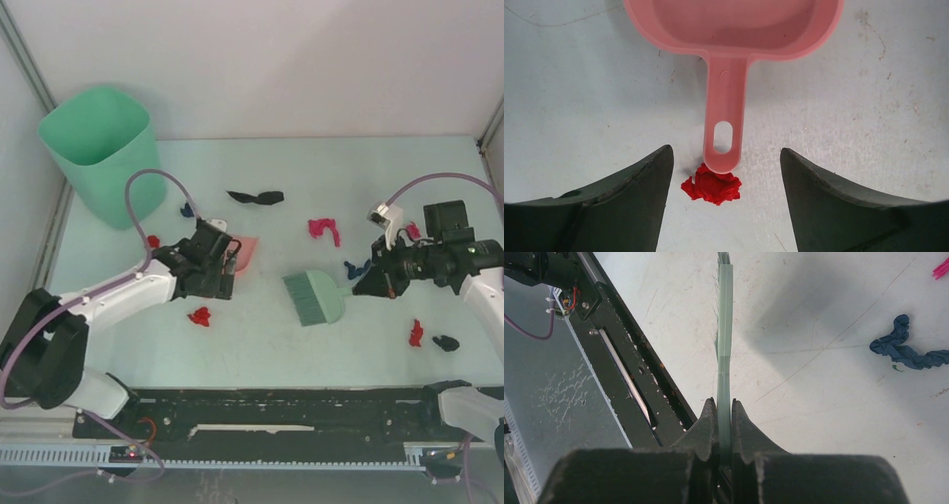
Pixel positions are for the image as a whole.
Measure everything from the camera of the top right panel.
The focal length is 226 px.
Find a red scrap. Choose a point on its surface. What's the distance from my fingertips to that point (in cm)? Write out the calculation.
Where the fingertips would meet: pixel (725, 153), depth ≈ 14.9 cm
Red scrap: pixel (712, 187), depth ≈ 19.5 cm
Forward = object depth - fingertip depth = 19.5 - 14.9 = 4.6 cm
Right of the fingertips ≈ -1.2 cm
Down from the fingertips ≈ 3.4 cm
Distance = √(forward² + right² + down²) = √(4.6² + (-1.2)² + 3.4²) = 5.8 cm
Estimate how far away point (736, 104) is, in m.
0.16
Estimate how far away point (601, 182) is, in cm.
9.2
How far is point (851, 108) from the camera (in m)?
0.19
